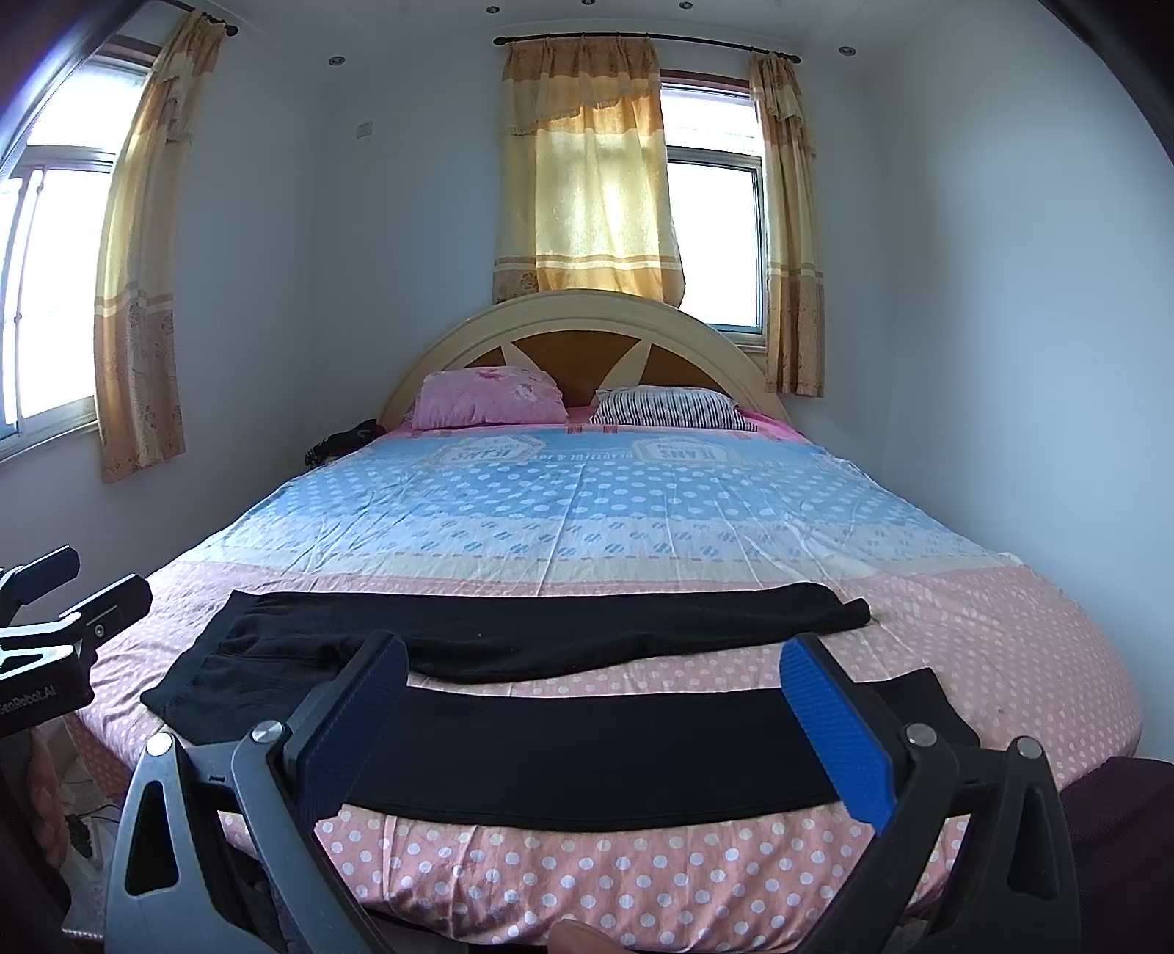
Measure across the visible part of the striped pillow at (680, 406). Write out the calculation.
True size ≈ 53.6 cm
Edge pixels: (597, 403), (736, 409)
Apparent size = √((736 − 597)² + (409 − 403)²) = 139 px
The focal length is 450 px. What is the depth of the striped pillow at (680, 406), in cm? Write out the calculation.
Distance = focal length × true size ÷ apparent size = 450 × 53.6 ÷ 139 = 173.5 cm
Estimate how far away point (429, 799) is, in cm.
27.6
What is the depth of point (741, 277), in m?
1.93
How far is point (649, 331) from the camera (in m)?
1.89
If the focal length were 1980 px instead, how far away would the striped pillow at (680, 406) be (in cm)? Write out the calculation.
Distance = focal length × true size ÷ apparent size = 1980 × 53.6 ÷ 139 = 763.5 cm
